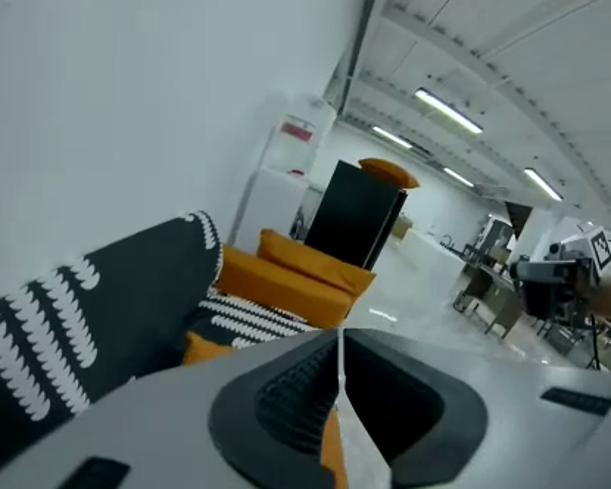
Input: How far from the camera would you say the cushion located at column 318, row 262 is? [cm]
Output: 88 cm
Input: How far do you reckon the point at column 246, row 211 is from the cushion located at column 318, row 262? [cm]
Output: 47 cm
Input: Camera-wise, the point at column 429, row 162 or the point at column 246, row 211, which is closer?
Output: the point at column 246, row 211
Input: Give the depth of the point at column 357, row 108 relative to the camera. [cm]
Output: 372 cm
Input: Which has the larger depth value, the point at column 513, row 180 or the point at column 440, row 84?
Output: the point at column 513, row 180
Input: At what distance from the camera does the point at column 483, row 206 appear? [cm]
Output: 402 cm
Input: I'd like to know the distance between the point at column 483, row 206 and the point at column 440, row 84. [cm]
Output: 332 cm
